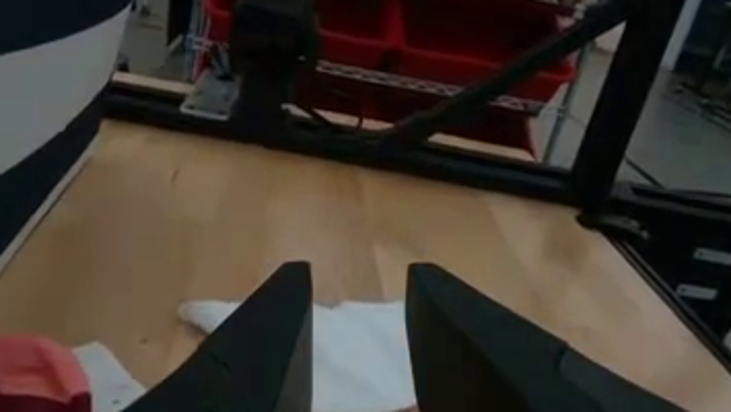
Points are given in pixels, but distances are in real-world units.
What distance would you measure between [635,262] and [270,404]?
0.607m

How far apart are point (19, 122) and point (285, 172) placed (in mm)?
326

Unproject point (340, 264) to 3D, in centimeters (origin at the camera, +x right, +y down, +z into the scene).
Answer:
(-2.0, 4.2, 48.6)

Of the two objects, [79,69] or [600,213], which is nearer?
[79,69]

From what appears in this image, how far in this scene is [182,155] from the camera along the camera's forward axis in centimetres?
59.5

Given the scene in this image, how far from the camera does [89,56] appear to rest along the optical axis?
0.378 metres

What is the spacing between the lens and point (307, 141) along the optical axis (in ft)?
2.186

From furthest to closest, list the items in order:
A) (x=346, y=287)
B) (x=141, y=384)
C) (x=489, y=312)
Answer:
(x=346, y=287)
(x=141, y=384)
(x=489, y=312)

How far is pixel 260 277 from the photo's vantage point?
44.4cm

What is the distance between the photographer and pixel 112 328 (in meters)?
0.356

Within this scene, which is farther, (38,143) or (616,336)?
(616,336)

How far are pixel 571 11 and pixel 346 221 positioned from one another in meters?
1.744

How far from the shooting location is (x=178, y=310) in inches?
15.24

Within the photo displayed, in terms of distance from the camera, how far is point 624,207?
2.363 ft

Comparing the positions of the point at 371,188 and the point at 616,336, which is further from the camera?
the point at 371,188

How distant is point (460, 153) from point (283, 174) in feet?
0.686

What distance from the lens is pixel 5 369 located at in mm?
278

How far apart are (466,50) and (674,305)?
65.96 inches

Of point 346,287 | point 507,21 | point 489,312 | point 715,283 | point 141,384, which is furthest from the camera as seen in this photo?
point 507,21

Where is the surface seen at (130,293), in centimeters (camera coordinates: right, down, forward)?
(-14.1, 5.3, 39.0)

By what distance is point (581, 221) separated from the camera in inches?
26.98

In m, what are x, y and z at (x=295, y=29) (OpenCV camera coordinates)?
(-0.068, -0.168, 0.627)

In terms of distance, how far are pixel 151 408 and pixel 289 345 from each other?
1.8 cm
